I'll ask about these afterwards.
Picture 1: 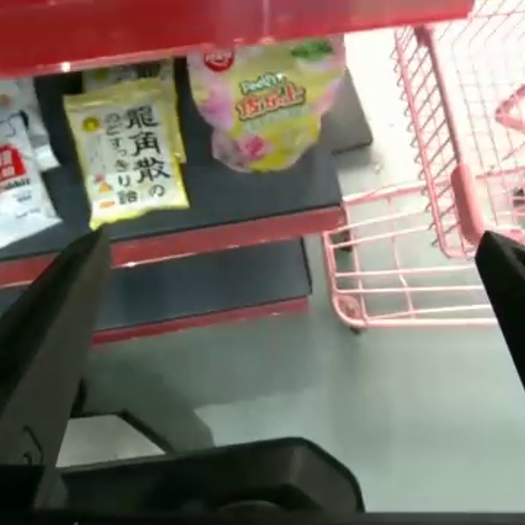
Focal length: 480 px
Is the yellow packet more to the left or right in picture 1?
left

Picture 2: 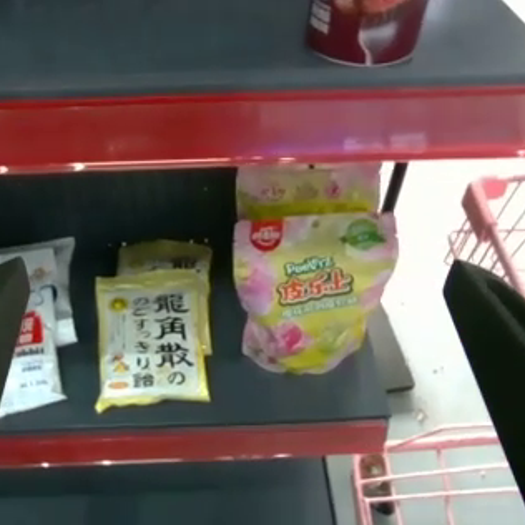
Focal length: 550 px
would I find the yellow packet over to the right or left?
left

